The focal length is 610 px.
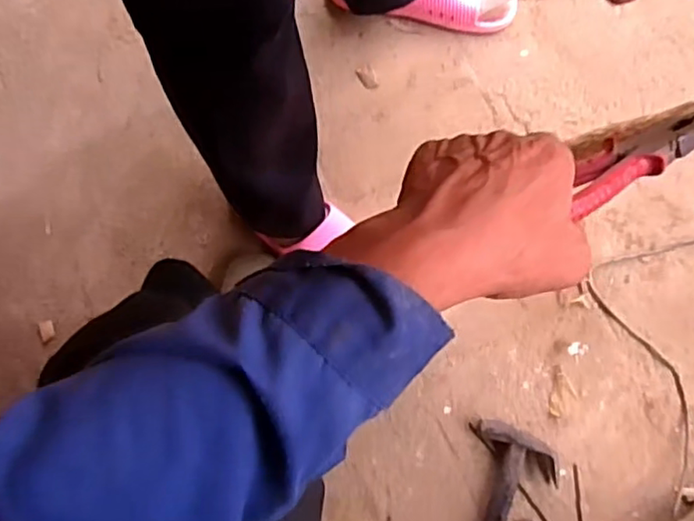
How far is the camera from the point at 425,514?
28.92 inches

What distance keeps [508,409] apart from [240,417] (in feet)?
1.87

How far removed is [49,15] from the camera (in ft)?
2.83

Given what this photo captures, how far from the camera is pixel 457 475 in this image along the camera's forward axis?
0.74 m

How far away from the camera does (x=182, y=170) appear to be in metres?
0.83

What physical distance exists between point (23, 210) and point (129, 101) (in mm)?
212

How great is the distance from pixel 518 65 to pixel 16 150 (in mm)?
695

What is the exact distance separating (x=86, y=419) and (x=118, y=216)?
0.63 meters

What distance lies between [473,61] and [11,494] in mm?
766

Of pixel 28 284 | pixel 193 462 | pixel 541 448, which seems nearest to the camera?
pixel 193 462

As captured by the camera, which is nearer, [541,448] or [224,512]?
[224,512]

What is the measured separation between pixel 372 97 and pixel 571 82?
0.26 meters

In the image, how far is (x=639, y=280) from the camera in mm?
784

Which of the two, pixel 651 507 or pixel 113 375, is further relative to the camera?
pixel 651 507

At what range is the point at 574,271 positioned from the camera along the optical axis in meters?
0.30

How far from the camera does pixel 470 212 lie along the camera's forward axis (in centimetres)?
27.7

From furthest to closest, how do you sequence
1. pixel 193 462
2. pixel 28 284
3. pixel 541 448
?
1. pixel 28 284
2. pixel 541 448
3. pixel 193 462

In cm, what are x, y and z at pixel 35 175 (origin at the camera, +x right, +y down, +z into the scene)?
(-43.4, -11.9, 83.0)

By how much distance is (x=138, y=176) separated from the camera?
32.76 inches

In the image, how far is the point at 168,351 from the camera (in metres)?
0.26

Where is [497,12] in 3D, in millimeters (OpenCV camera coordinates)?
(195, -322, 825)

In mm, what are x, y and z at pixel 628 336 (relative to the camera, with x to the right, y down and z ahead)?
(340, 93, 769)

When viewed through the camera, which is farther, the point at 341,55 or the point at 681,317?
the point at 341,55
